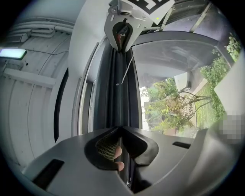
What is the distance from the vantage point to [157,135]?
60mm

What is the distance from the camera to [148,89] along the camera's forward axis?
18.5 centimetres

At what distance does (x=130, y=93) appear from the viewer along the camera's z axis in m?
0.13

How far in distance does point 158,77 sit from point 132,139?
20.2 centimetres

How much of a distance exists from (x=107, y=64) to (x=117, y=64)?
0.03 m

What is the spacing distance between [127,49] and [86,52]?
427 mm

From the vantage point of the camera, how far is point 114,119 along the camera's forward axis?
0.11m

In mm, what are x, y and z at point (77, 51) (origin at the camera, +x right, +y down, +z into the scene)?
(-356, -376, 321)

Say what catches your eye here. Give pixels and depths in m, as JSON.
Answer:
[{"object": "screen bar", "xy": [117, 88], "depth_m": 0.126}]

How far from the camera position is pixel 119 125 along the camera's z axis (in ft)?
0.35

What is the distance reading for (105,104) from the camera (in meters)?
0.12

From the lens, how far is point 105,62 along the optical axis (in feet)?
0.47

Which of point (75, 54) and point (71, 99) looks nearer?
point (75, 54)

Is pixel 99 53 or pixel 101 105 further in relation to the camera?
pixel 99 53

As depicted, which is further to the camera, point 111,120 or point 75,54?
point 75,54

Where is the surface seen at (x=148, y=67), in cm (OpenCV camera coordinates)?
(10.4, -11.8, 20.0)

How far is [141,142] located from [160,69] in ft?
0.76

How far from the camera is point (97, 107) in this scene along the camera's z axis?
11.6cm
